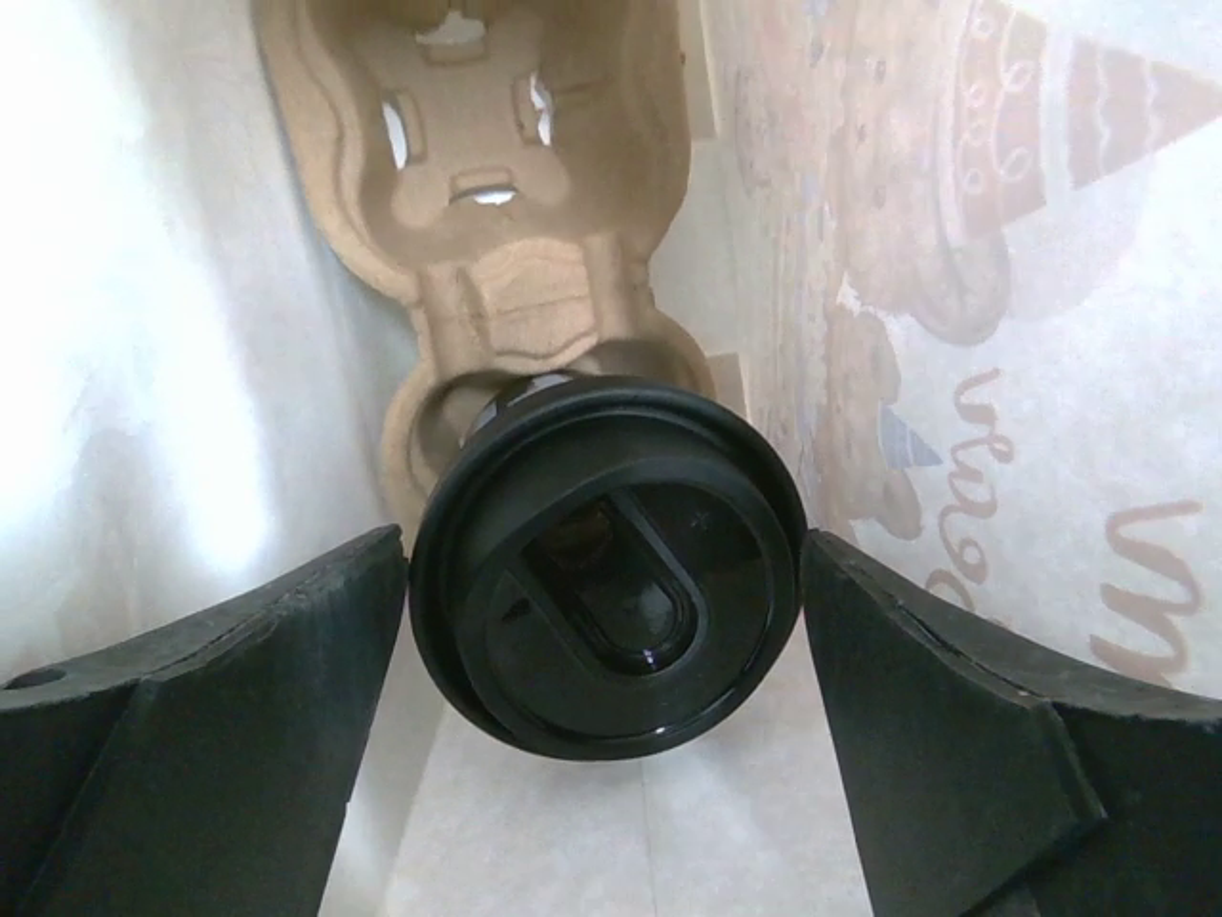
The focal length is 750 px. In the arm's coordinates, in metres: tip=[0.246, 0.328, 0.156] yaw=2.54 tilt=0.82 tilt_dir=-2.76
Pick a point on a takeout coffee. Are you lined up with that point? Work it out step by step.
Takeout coffee: pixel (611, 640)
Where the gripper would land if lowered vertically: (598, 548)
Offset right in the picture ≈ 0.001 m
Offset up in the picture ≈ -0.019 m
Picture right, in the arm's axes = (cos(yaw), sin(yaw)) = (cos(2.54), sin(2.54)) = (-0.824, 0.566)
Picture up, in the arm's axes = (-sin(yaw), cos(yaw)) = (-0.566, -0.824)
Move = offset right × picture right + offset up × picture up = 0.001 × (-0.824, 0.566) + (-0.019) × (-0.566, -0.824) = (0.010, 0.016) m
Goal = tip + move = (0.246, 0.328) + (0.010, 0.016) = (0.256, 0.344) m
Length of the move = √(0.010² + 0.016²) = 0.019 m
Lined up (within 0.02 m)? 0.019 < 0.02, so yes
